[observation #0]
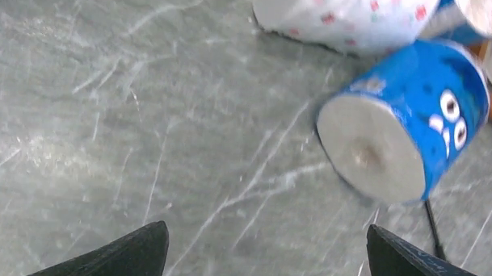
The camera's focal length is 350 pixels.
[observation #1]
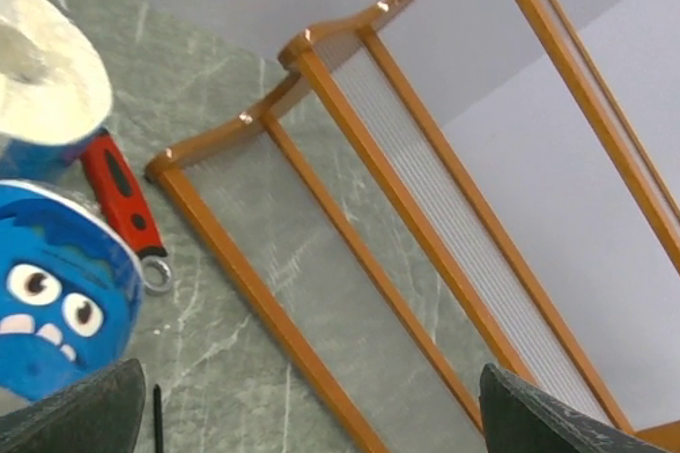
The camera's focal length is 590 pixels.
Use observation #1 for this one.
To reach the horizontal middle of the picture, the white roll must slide right.
